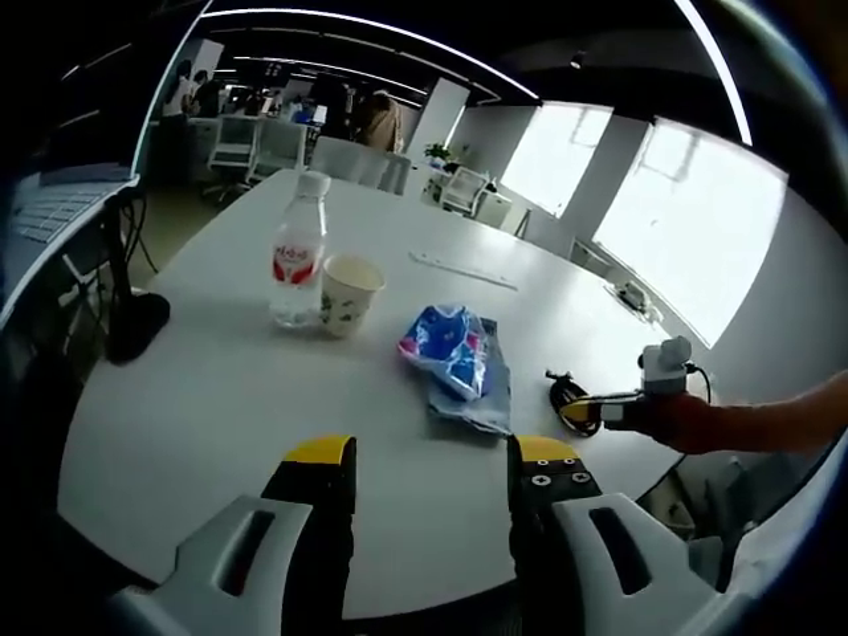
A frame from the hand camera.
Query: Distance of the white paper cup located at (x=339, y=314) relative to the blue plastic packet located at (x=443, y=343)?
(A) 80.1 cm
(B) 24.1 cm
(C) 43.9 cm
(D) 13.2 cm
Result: (D) 13.2 cm
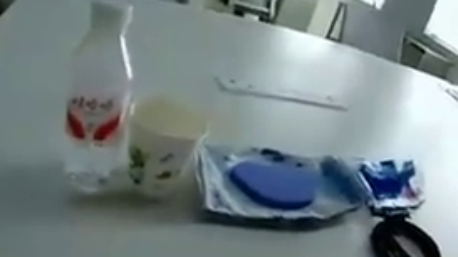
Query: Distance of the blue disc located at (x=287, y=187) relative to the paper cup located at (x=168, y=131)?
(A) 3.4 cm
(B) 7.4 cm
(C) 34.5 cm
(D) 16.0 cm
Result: (D) 16.0 cm
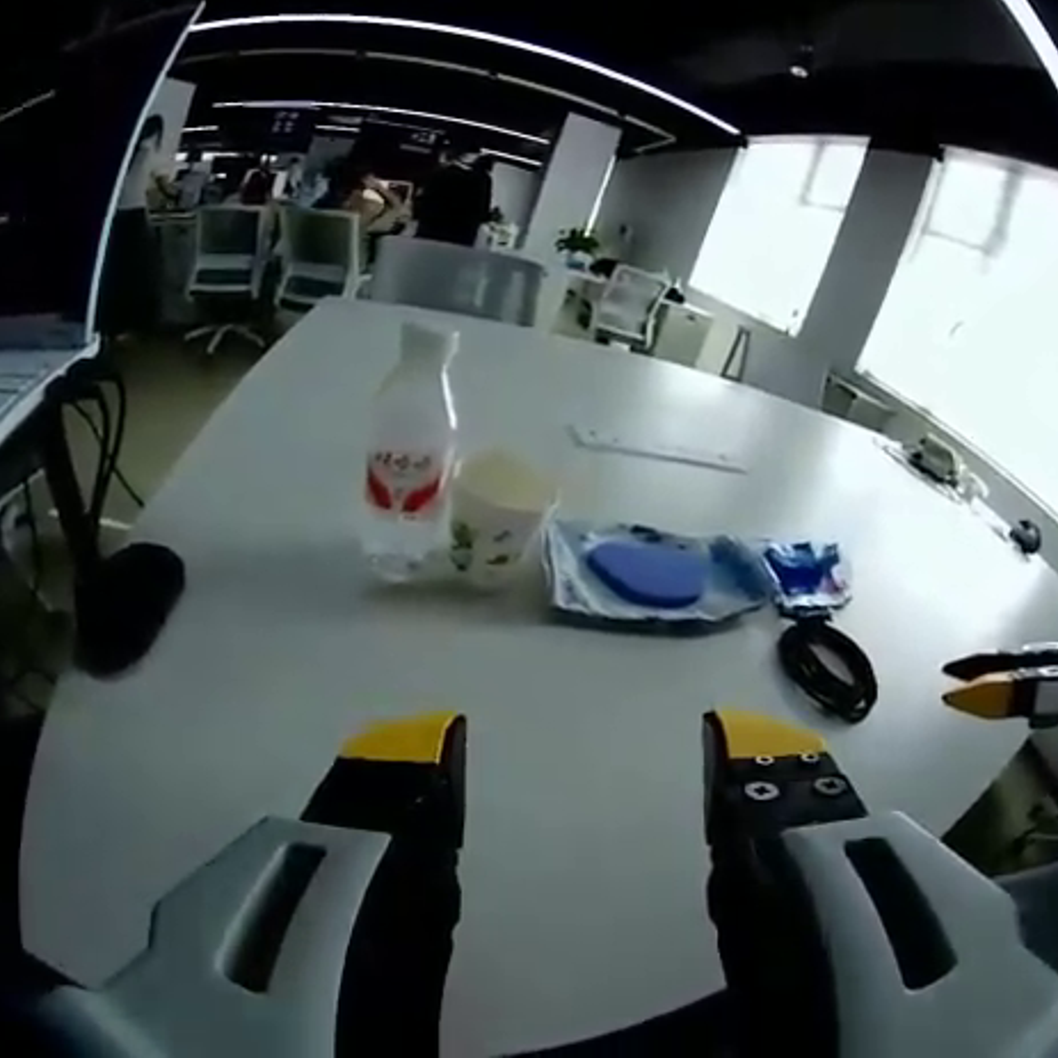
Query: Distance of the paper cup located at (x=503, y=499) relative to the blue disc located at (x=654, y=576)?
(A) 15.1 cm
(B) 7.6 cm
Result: (A) 15.1 cm
